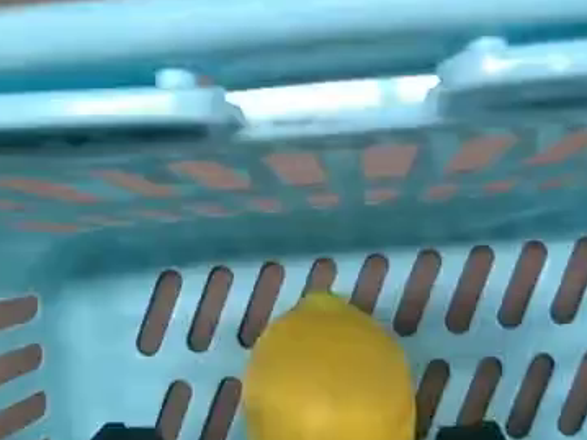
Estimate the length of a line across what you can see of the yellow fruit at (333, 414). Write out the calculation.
True size: about 5.9 cm
Endpoints: (246, 414), (414, 414)
Apparent size = 414 - 246 = 168 px
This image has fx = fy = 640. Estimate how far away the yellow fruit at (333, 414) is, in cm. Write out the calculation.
Distance = focal length * true size / apparent size = 640 * 5.9 / 168 = 22.5 cm
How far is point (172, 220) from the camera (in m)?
0.250
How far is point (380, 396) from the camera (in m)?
0.217
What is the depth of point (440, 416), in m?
0.265
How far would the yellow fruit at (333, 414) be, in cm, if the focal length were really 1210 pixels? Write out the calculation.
Distance = focal length * true size / apparent size = 1210 * 5.9 / 168 = 42.5 cm
